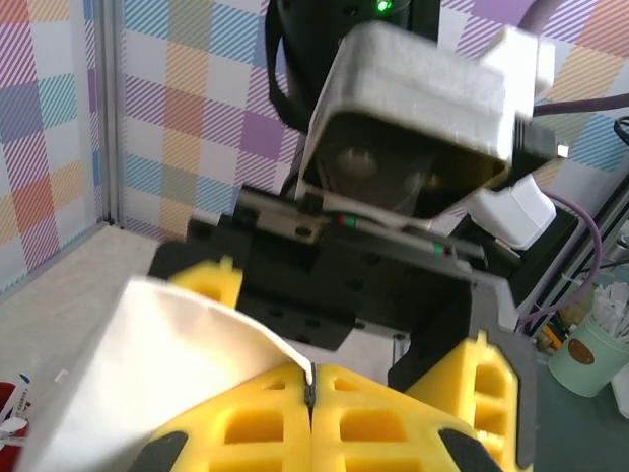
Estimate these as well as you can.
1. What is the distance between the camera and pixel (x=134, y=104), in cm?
85.2 cm
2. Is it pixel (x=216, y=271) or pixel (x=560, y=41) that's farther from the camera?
Pixel (x=560, y=41)
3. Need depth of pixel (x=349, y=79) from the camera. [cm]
8.5 cm
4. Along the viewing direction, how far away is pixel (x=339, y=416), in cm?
6.7 cm
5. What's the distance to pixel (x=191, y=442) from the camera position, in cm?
5.9 cm
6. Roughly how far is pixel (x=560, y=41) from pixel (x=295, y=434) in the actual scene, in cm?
84.6 cm
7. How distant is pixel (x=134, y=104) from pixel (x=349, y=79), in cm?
90.0 cm
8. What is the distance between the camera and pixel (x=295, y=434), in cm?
6.1 cm
